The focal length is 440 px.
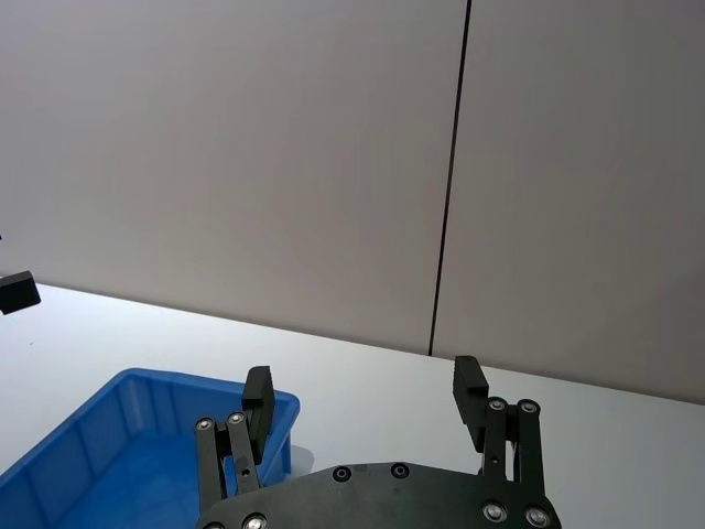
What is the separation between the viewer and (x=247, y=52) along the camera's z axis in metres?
0.501

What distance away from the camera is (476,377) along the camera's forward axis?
0.162 m

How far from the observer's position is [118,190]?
2.060ft

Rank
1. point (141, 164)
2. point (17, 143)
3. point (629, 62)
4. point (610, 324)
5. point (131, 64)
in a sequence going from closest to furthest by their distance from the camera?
point (629, 62) < point (610, 324) < point (131, 64) < point (141, 164) < point (17, 143)

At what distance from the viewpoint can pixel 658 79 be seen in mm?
391

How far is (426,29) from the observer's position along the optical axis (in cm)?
43.6

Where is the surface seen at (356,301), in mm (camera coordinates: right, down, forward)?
(10, 48, 579)

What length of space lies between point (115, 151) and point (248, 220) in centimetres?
21.9

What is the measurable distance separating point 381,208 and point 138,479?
1.206 ft

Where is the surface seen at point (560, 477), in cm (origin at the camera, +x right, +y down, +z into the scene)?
(19.3, 19.5, 39.4)

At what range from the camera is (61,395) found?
0.481 m

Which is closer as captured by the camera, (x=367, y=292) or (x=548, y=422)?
(x=548, y=422)

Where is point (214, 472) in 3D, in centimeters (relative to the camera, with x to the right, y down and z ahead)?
(-4.1, 6.3, 13.0)

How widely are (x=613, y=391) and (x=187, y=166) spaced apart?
59.9cm

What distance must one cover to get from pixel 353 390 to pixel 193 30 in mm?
463

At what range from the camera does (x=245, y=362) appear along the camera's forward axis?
0.539 metres

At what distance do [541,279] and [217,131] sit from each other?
43.2 cm

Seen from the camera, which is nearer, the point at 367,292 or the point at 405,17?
the point at 405,17

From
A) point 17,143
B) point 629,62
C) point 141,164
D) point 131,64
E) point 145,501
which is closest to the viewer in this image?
point 145,501

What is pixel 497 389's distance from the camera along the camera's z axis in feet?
1.645

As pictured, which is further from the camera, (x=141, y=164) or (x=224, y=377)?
(x=141, y=164)

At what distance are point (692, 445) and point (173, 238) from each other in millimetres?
671

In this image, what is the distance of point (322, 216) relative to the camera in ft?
1.799
